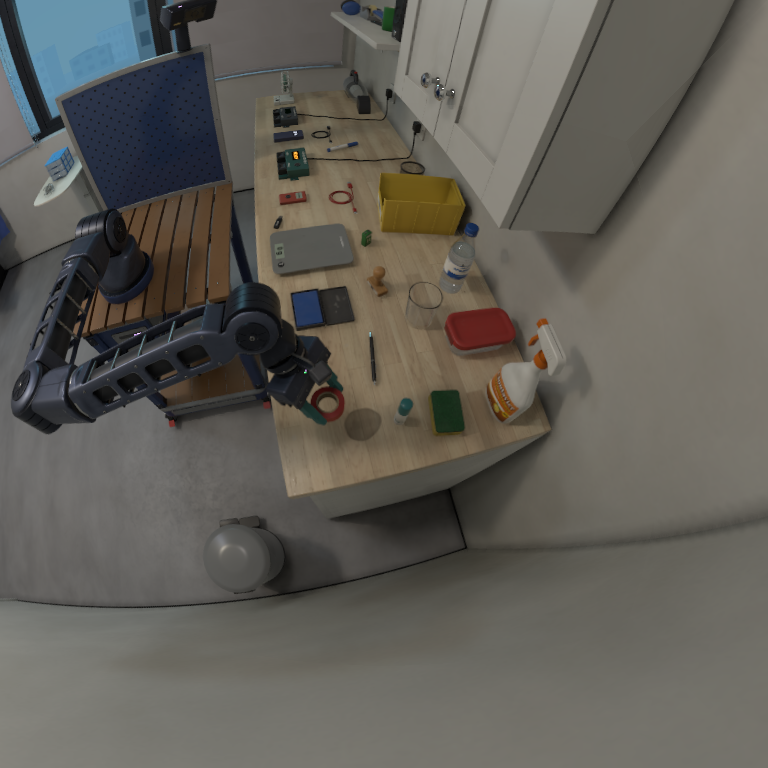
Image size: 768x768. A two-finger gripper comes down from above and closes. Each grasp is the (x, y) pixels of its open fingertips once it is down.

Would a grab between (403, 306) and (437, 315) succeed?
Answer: Yes

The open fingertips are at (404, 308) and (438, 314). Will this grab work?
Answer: Yes

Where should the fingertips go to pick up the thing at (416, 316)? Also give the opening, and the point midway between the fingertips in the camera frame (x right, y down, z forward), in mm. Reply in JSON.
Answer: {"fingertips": [[403, 306], [437, 317]], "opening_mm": 83, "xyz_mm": [84, -167, 816]}

